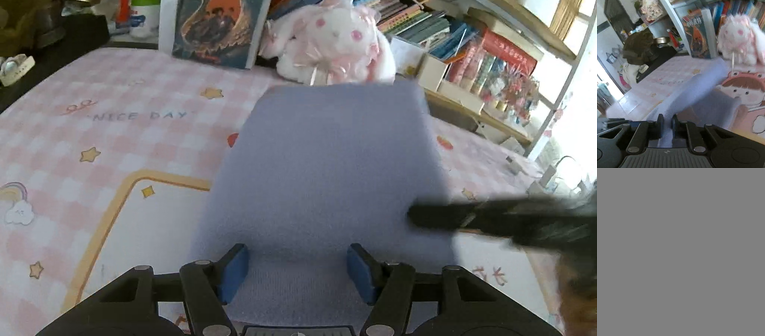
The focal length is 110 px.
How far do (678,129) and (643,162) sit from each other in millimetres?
53

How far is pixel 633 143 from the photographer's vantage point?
0.06 metres

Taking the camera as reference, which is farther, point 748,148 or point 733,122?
point 733,122

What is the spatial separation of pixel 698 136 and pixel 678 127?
2.9cm

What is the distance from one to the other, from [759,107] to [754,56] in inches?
6.72

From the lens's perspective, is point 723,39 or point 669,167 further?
point 723,39

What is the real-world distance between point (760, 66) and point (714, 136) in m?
0.27

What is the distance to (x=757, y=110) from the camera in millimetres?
172

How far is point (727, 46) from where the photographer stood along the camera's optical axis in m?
0.34

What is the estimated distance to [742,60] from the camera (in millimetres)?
284

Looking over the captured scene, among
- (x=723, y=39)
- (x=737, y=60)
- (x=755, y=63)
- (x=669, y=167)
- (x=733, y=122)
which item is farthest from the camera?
(x=723, y=39)

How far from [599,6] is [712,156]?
2852mm

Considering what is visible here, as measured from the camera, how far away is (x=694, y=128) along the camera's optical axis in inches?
3.28

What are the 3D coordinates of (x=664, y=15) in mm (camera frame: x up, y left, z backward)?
(365, 76, -511)

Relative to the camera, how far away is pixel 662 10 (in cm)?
49.8

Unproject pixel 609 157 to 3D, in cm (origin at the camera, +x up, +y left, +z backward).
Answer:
(-3.7, 3.5, -3.9)

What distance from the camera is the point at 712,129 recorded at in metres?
0.08

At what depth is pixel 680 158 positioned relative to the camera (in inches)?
1.91

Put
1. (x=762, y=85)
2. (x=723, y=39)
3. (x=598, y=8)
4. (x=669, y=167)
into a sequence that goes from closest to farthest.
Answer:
(x=669, y=167)
(x=762, y=85)
(x=723, y=39)
(x=598, y=8)

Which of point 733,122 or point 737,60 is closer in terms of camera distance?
point 733,122

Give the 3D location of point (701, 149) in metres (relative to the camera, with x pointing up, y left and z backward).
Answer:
(-0.037, -0.013, -0.056)

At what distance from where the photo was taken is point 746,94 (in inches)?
8.24

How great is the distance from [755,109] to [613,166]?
22.3 centimetres
